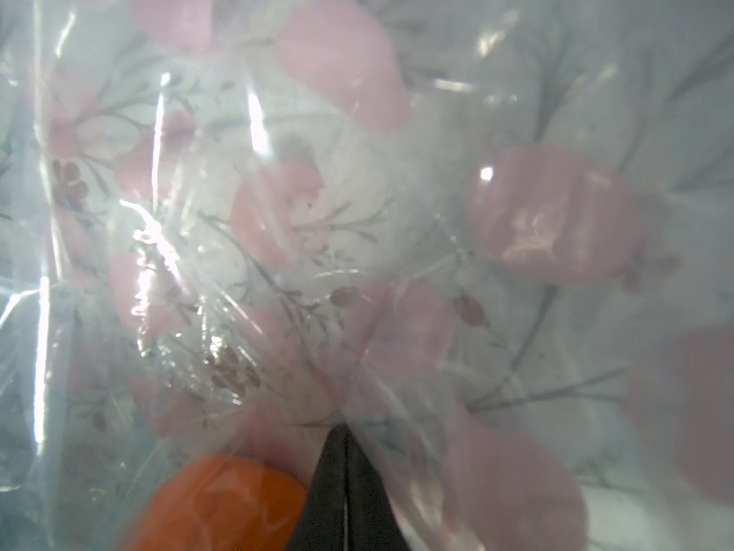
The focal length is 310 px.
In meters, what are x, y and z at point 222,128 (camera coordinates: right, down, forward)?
(-0.037, -0.035, 0.075)

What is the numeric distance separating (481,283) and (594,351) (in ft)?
0.093

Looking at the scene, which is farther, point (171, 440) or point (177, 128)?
point (171, 440)

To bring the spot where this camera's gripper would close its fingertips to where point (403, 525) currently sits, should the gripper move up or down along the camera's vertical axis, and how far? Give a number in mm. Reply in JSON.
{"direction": "down", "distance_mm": 22}

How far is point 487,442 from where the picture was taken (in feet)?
0.272

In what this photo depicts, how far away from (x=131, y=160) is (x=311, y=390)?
0.268 ft

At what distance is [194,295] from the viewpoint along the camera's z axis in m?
0.094

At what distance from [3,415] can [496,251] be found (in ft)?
0.732

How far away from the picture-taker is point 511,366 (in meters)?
0.078

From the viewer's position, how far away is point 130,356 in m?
0.109

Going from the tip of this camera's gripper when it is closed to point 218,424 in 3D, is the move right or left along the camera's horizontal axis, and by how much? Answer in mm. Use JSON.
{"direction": "left", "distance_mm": 48}

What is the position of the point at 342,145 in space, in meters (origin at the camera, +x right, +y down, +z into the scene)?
(-0.006, -0.028, 0.070)

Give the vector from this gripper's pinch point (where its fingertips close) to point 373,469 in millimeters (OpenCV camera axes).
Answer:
(7, -5, -19)

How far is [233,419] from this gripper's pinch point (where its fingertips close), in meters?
0.043

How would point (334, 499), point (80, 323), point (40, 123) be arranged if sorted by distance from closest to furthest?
1. point (334, 499)
2. point (40, 123)
3. point (80, 323)

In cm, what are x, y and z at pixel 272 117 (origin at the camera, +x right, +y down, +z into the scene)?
(-2.3, -3.5, 7.2)

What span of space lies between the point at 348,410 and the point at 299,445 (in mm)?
24

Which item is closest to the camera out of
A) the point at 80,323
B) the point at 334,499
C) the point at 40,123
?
the point at 334,499

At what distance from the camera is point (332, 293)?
0.271ft

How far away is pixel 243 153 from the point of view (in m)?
0.076

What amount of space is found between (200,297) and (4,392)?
5.10 inches

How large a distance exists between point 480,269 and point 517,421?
3.9 cm

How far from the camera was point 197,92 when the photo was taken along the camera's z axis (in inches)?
2.92

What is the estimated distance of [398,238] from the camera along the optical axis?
74 mm

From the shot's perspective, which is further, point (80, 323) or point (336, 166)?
point (80, 323)

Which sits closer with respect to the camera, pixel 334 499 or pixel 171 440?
pixel 334 499

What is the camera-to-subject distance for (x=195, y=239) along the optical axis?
0.087 meters
